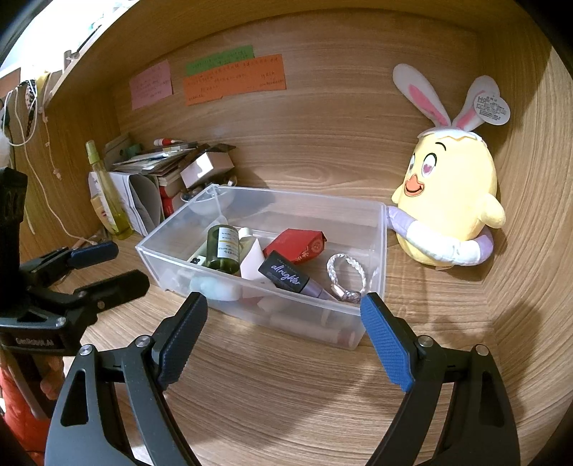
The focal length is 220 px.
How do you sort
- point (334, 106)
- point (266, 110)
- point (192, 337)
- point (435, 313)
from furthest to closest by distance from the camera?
1. point (266, 110)
2. point (334, 106)
3. point (435, 313)
4. point (192, 337)

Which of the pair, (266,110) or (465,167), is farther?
(266,110)

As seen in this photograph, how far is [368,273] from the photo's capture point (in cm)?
25.8

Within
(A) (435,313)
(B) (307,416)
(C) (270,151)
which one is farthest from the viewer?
(C) (270,151)

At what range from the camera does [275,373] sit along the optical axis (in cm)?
17.6

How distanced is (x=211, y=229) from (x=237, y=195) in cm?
7.9

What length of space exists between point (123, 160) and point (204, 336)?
0.468 metres

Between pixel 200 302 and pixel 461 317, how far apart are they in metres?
0.269

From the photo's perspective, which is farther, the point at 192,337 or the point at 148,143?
the point at 148,143

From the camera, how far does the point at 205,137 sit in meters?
0.393

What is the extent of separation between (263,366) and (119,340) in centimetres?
18.8

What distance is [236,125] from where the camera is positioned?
361 mm

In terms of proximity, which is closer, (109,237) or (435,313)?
(435,313)

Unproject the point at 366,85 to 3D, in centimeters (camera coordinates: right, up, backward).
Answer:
(12.7, 22.8, -25.4)

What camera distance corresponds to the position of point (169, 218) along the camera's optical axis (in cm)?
26.2

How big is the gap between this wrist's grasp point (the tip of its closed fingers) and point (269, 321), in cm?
8.6

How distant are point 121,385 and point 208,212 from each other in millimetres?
276

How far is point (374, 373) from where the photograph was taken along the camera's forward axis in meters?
0.162

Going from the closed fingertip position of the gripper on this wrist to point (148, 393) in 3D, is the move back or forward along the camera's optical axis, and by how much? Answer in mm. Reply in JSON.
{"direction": "back", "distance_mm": 84}

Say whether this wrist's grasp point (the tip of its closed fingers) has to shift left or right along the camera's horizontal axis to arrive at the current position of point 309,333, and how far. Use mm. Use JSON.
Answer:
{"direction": "right", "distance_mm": 24}

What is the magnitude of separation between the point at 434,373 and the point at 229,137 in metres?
0.431

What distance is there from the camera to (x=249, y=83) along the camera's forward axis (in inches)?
12.03

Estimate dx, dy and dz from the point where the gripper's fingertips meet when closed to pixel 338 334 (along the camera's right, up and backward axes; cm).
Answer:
(4.7, -4.5, -4.3)

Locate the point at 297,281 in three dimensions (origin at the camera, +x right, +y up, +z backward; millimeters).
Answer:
(15, -40, -202)

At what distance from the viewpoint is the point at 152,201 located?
357mm

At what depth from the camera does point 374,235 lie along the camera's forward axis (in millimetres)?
279

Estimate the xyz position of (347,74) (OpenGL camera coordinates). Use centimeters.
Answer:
(9.8, 24.5, -25.3)
